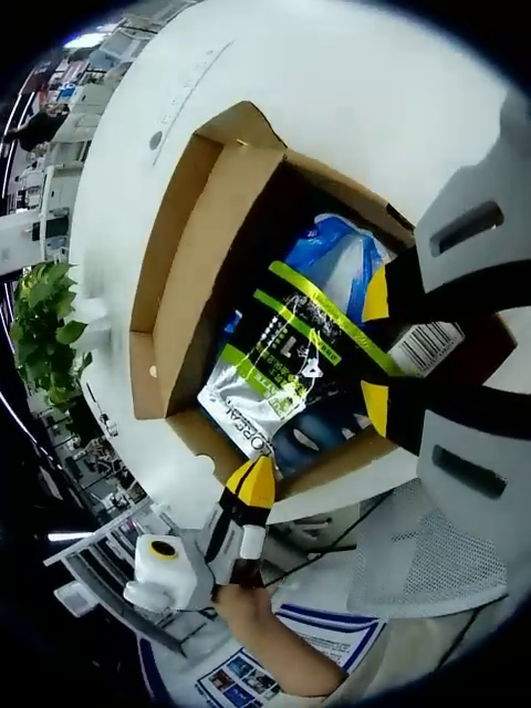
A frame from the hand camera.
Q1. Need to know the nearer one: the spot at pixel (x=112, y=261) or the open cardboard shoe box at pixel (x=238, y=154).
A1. The open cardboard shoe box at pixel (x=238, y=154).

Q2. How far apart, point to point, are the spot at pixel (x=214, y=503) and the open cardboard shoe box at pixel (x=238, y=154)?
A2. 69.4 cm.

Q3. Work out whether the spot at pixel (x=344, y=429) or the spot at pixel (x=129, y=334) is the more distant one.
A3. The spot at pixel (x=129, y=334).

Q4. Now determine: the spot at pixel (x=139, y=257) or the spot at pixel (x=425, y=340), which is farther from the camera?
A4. The spot at pixel (x=139, y=257).

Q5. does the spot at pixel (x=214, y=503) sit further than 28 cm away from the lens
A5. Yes.

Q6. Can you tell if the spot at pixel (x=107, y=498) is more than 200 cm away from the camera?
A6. Yes.

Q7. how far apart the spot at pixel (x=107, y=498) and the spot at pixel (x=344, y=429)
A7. 674.7 cm.

